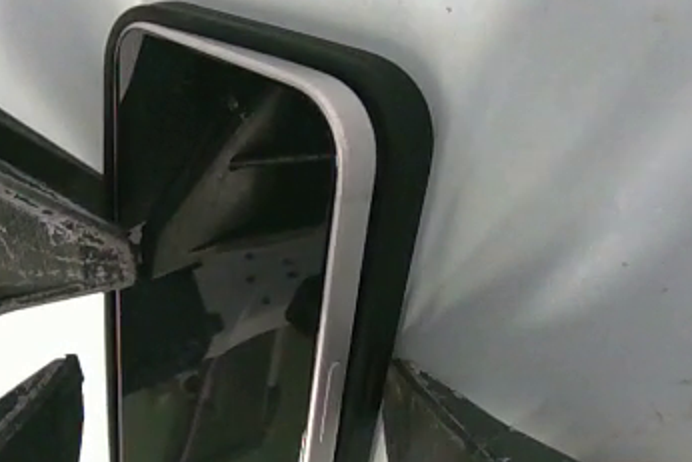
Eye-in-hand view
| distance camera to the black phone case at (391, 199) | 13 cm. |
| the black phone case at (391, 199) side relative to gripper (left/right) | Right. |
